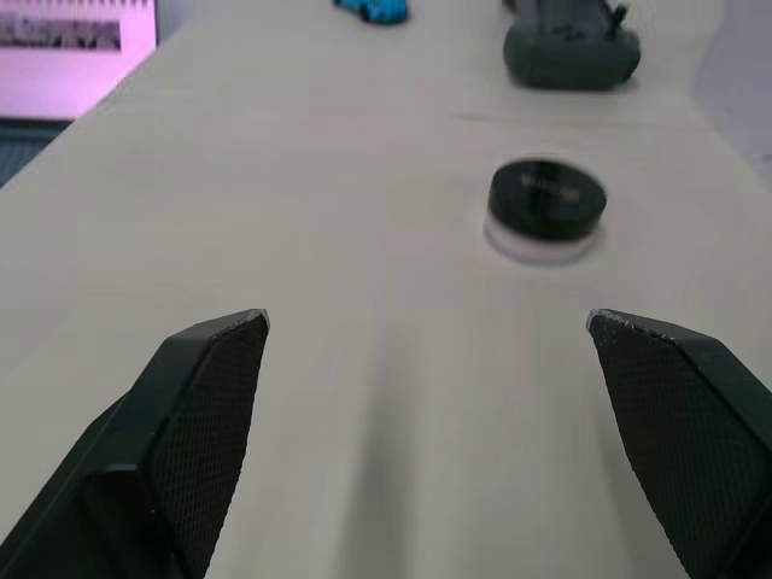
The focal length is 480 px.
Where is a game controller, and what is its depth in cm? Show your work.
Location: (574, 45)
Edge pixels: (504, 45), (639, 45)
Size in pixels = 639 - 504 = 135 px
Actual size ≈ 9.9 cm
Depth = focal length · actual size / size in pixels = 480 · 9.9 / 135 = 35.2 cm
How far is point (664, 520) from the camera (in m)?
0.074
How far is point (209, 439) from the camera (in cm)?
6.9
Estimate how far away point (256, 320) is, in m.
0.094
